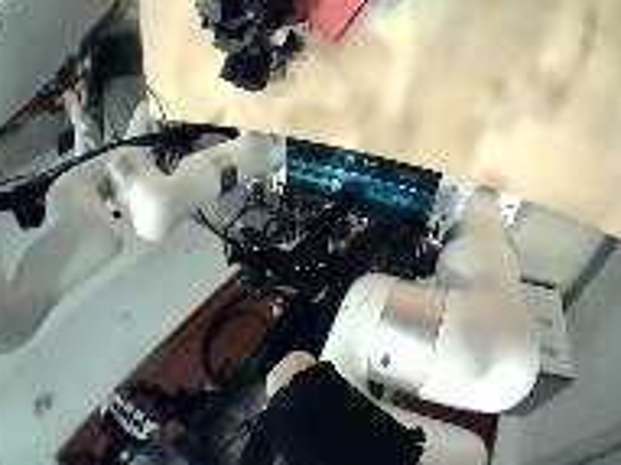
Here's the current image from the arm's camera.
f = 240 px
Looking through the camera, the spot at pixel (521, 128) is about 22.7 cm away.
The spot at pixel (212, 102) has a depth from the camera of 49.2 cm.
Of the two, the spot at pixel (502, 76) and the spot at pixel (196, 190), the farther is the spot at pixel (196, 190).
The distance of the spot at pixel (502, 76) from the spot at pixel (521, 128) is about 7.2 cm.
